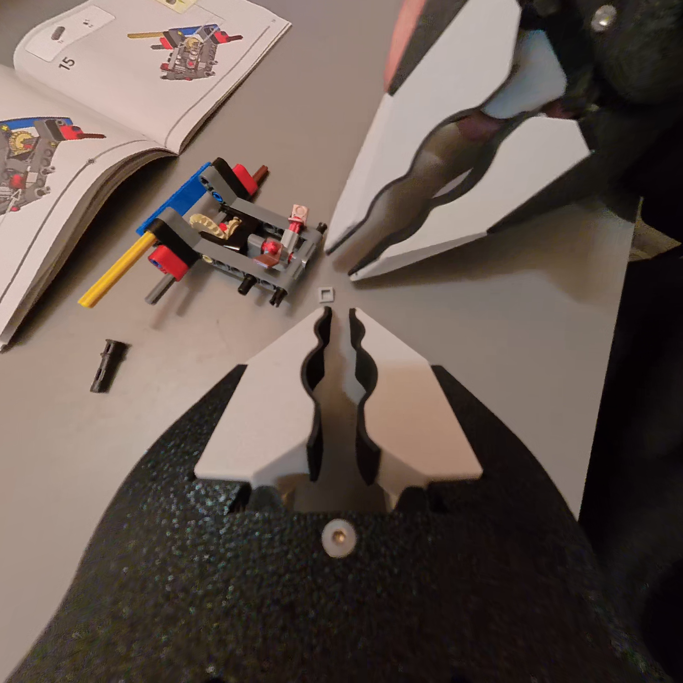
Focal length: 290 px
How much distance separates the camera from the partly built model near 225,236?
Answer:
14.1 cm
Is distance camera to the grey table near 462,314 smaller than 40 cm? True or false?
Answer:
true
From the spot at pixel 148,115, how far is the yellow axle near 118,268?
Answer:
11.3 cm
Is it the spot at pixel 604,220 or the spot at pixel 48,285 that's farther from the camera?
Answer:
the spot at pixel 604,220
